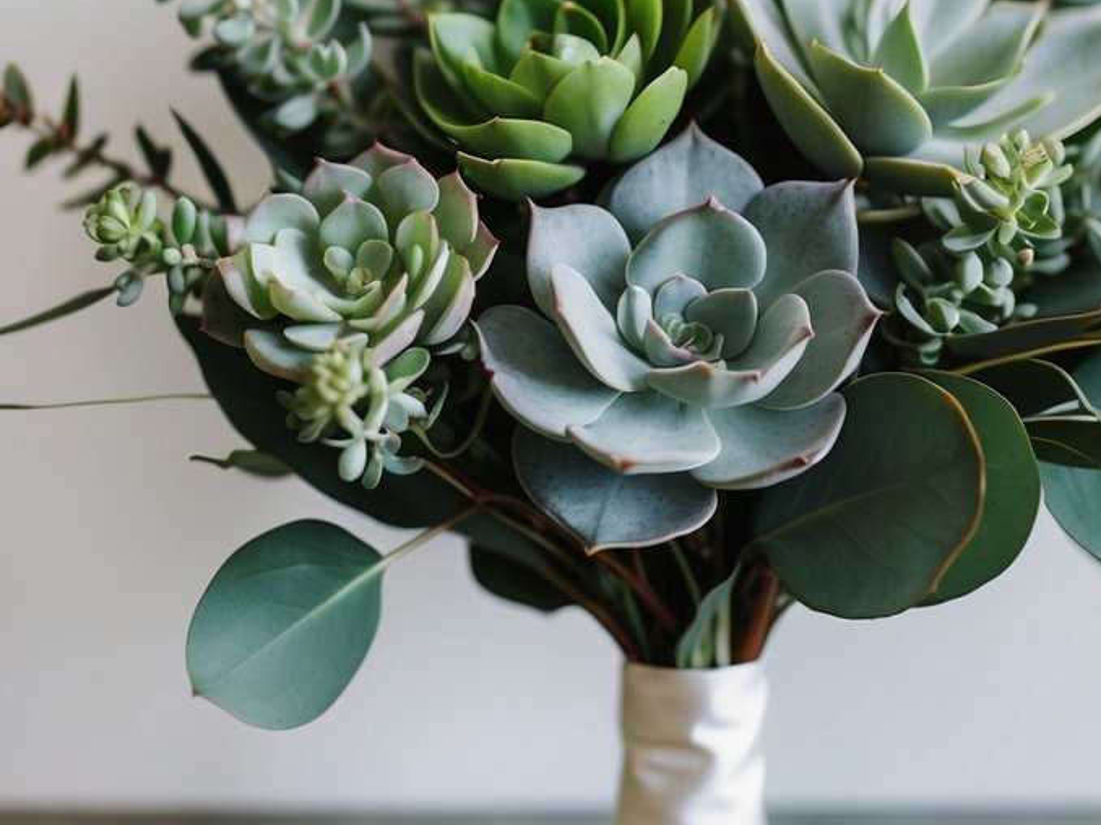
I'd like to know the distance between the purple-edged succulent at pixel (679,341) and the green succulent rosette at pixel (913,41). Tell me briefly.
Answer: I get 9.7 centimeters.
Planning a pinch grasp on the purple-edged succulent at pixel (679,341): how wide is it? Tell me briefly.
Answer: About 9.9 centimeters across.
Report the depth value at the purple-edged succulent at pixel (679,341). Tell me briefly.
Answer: Roughly 56.4 centimeters.
